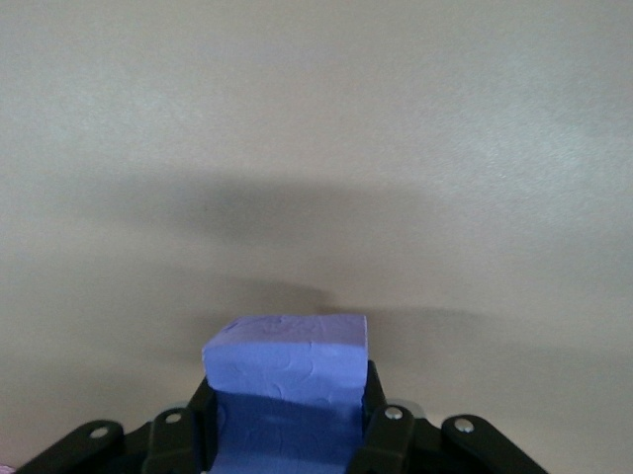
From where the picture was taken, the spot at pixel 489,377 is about 21.9 centimetres away.
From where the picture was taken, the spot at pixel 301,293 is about 23.3 centimetres away.
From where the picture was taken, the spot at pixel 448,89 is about 20.1 centimetres away.
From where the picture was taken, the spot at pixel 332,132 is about 21.5 centimetres away.
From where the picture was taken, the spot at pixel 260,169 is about 22.6 centimetres away.
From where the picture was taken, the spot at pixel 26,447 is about 28.9 centimetres away.
